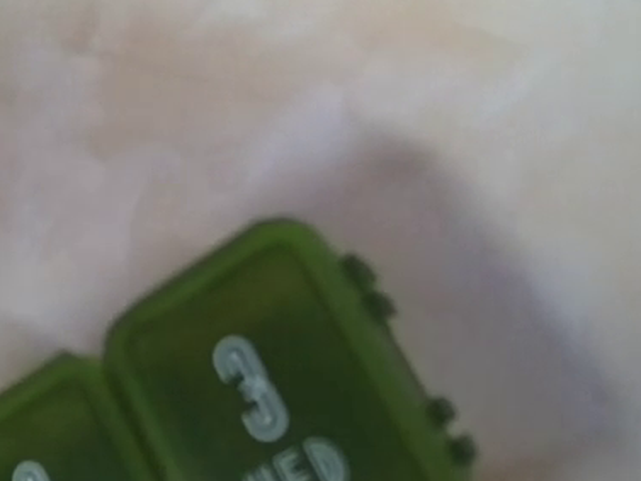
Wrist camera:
How much is the distance from pixel (x=11, y=344) to pixel (x=330, y=38)?
(A) 3.2 centimeters (B) 6.7 centimeters (C) 1.5 centimeters (D) 14.4 centimeters
(B) 6.7 centimeters
How far from the camera would you say pixel (x=383, y=172) is?
(A) 11.7 centimeters (B) 6.0 centimeters
(A) 11.7 centimeters
please estimate depth for pixel (x=376, y=119)
(A) 11.9 centimeters (B) 49.8 centimeters (C) 24.3 centimeters
(A) 11.9 centimeters
What is the distance between the camera and pixel (x=216, y=181)?
(A) 12.4 centimeters (B) 73.9 centimeters (C) 40.8 centimeters (D) 22.5 centimeters
(A) 12.4 centimeters
Camera distance of pixel (x=284, y=106)?
(A) 18.8 centimeters (B) 8.0 centimeters (C) 12.3 centimeters
(C) 12.3 centimeters
Find the depth of pixel (x=449, y=386).
(A) 10.9 centimeters (B) 7.1 centimeters
(A) 10.9 centimeters
how far is pixel (x=216, y=181) from pixel (x=376, y=119) in real life
(A) 2.4 centimeters (B) 1.4 centimeters (C) 4.2 centimeters
(A) 2.4 centimeters
In this picture, how far from the camera is pixel (x=330, y=38)?
(A) 12.3 centimeters (B) 19.5 centimeters
(A) 12.3 centimeters
